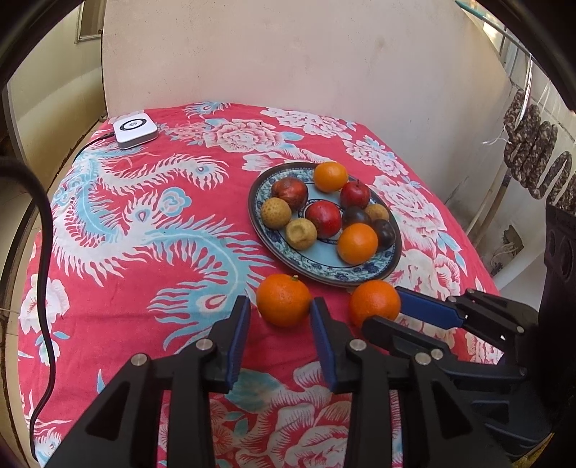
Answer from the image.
Width of the yellow fruit at <274, 212> please.
about 2.3 centimetres
what depth is the red floral cloth at <157, 249> at
about 15.0 centimetres
